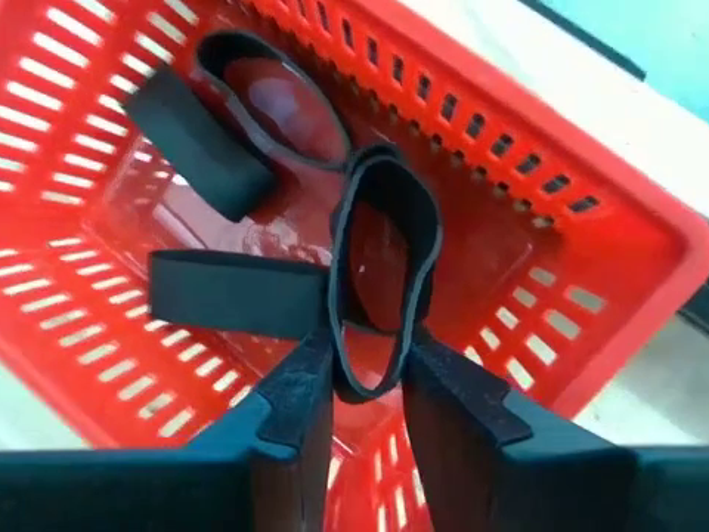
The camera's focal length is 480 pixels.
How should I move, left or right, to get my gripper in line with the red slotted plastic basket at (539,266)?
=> The red slotted plastic basket at (539,266)? right.
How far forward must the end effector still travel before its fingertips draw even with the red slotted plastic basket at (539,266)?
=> 0.023 metres more.
